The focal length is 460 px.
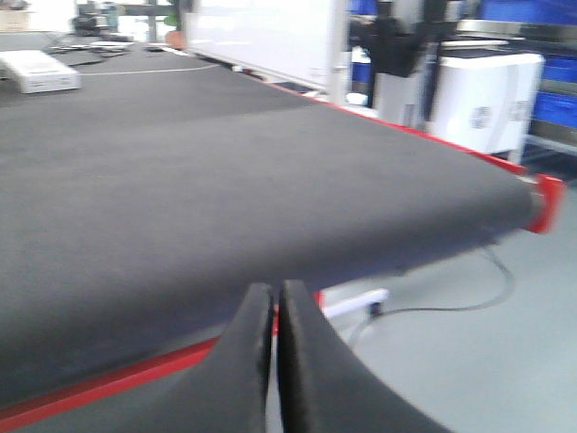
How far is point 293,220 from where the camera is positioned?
0.565 m

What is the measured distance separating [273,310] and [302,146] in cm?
75.1

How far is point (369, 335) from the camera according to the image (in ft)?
5.243

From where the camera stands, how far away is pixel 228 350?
85 millimetres

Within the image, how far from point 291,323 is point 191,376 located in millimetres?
27

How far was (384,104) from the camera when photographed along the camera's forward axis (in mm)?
1925

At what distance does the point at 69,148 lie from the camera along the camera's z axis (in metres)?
0.796

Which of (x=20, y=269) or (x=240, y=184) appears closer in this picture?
(x=20, y=269)

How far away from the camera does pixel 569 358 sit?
5.048 feet

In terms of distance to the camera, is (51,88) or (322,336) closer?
(322,336)

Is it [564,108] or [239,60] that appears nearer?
[239,60]

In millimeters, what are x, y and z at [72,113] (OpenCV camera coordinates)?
(-479, -229, 1026)

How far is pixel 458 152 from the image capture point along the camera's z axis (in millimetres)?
832

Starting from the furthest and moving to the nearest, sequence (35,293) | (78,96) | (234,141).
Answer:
(78,96)
(234,141)
(35,293)

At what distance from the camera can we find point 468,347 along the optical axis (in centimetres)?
156.2

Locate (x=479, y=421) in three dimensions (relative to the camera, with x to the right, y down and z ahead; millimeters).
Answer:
(515, 552, 1306)

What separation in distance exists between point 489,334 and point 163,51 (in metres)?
1.837

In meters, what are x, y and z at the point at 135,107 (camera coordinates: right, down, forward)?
(-0.362, -0.257, 1.089)

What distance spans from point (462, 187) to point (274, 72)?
0.965 metres

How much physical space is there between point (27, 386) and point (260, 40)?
1387 millimetres

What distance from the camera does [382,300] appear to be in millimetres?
1722

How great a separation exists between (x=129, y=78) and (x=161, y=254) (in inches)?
45.33

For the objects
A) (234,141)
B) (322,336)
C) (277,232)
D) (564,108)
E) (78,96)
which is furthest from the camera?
(564,108)
